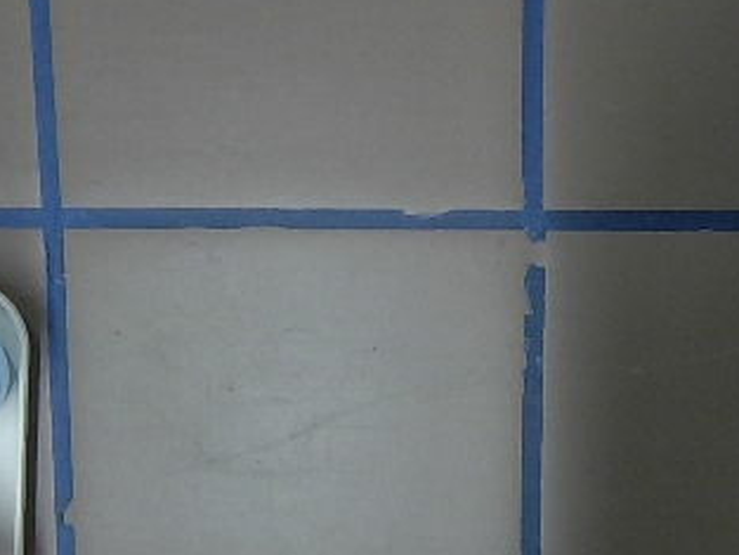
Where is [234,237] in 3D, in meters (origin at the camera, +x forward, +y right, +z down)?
(0.544, -0.067, -0.020)

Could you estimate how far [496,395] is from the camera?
1.776ft

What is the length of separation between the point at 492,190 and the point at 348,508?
0.582ft

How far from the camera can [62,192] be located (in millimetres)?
550

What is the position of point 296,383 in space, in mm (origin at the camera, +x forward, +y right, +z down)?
(551, -37, 53)

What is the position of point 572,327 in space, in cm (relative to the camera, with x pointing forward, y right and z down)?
(53.3, 9.9, 2.4)

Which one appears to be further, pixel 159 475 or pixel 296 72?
pixel 159 475

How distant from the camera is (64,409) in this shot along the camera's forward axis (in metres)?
0.57

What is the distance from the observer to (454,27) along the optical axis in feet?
1.70

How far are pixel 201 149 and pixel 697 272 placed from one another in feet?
0.81

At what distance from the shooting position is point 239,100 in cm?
53.4

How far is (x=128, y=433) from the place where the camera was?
564 millimetres

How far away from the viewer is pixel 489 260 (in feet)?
1.75

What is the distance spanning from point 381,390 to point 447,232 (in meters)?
0.09

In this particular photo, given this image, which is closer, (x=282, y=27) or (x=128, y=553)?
(x=282, y=27)

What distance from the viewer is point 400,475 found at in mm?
553

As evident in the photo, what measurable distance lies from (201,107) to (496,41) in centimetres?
14.6

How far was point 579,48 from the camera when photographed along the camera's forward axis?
51.4 cm

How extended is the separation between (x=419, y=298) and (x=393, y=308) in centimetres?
1.4

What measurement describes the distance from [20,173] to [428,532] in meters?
0.27
